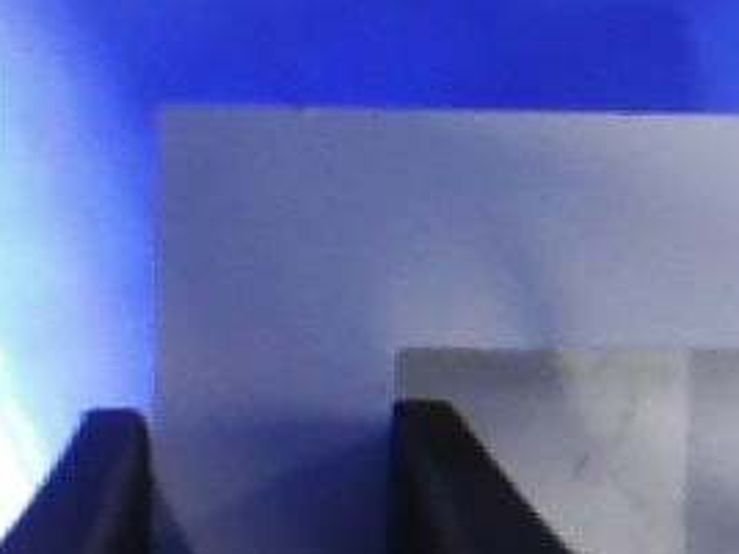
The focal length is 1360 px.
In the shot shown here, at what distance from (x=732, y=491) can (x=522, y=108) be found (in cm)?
10.9

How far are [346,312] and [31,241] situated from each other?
0.369ft

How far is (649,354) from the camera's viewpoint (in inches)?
5.13

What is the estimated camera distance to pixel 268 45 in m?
0.224

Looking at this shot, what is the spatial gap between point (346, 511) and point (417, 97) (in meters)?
0.125

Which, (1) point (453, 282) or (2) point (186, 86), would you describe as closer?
(1) point (453, 282)

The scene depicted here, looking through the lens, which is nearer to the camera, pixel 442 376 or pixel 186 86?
pixel 442 376

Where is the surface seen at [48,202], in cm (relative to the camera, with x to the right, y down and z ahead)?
(-5.1, -1.2, 21.3)

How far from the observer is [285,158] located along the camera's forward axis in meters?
0.111

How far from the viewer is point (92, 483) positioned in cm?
10.1

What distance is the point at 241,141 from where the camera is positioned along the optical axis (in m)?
0.111

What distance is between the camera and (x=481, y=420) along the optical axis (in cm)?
12.8

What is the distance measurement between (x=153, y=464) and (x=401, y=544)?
0.021m

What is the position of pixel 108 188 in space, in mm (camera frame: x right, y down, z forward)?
(-42, -14, 215)

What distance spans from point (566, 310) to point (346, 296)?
0.060 ft

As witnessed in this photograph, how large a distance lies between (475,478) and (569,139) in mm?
30

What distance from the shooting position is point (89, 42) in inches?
8.62

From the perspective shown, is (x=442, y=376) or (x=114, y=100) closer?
(x=442, y=376)

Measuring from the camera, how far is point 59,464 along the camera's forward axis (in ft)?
0.346

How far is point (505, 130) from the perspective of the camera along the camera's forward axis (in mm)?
114

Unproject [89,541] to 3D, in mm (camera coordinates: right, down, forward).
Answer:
(-19, 18, 92)
